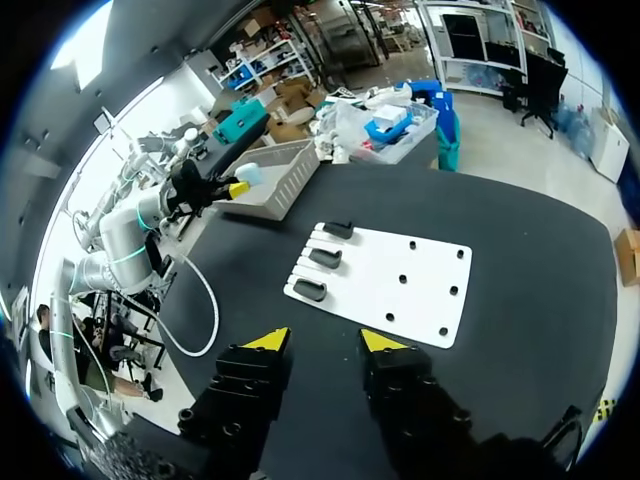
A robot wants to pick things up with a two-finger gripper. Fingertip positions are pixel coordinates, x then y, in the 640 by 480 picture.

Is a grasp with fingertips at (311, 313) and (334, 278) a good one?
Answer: Yes

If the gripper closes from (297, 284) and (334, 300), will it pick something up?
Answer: Yes

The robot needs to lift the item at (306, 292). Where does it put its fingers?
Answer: [[308, 306], [320, 279]]

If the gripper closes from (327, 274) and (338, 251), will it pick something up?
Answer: Yes

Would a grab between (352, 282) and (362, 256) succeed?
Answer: No

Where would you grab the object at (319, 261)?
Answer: [[324, 274], [334, 250]]

